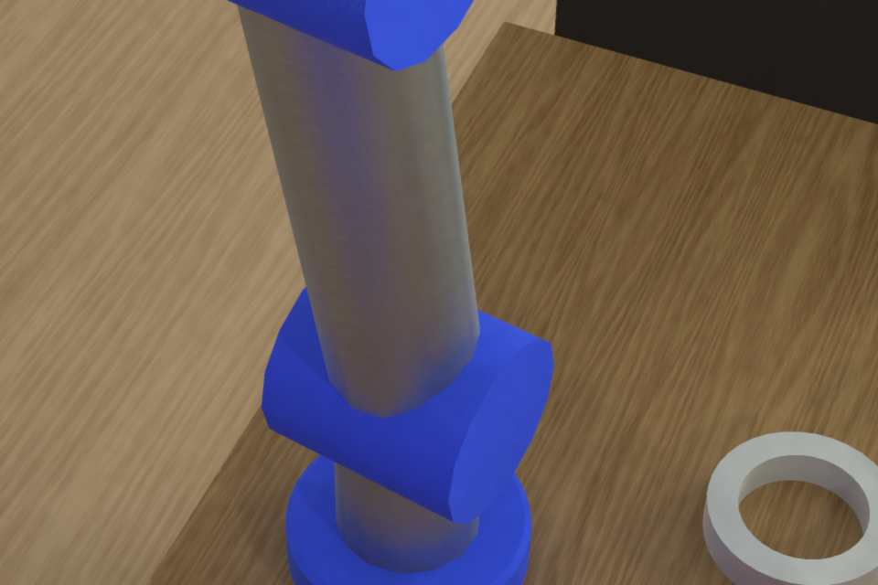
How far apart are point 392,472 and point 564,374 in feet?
0.871

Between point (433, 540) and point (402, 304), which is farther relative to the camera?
point (433, 540)

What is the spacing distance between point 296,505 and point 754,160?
1.464 feet

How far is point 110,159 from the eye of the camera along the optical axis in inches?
101.91

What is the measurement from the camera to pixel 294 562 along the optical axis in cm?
116.5

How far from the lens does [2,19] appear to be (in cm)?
277.3

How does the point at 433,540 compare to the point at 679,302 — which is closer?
the point at 433,540

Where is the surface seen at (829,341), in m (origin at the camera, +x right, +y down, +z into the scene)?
(0.248, 0.031, 1.324)

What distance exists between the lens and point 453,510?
1061mm

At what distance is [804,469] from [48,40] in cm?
173.1

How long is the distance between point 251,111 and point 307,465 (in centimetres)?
145.3

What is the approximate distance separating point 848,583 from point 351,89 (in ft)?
1.610

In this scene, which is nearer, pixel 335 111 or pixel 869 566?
pixel 335 111

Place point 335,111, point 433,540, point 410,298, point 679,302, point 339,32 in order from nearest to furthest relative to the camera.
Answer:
point 339,32 < point 335,111 < point 410,298 < point 433,540 < point 679,302

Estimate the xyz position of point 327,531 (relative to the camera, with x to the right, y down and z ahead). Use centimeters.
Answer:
(-6.3, 13.5, 117.2)

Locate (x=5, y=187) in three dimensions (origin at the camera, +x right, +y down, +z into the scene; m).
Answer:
(-0.530, -0.128, 2.551)

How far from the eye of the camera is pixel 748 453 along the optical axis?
48.38 inches

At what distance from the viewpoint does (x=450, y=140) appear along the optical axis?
916 millimetres

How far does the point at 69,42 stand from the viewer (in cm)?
274.2

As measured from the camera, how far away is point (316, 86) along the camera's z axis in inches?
32.87

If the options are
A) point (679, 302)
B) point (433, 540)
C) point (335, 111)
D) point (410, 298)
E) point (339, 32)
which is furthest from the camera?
point (679, 302)

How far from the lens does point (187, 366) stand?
7.725ft

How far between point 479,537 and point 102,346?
127.2 centimetres
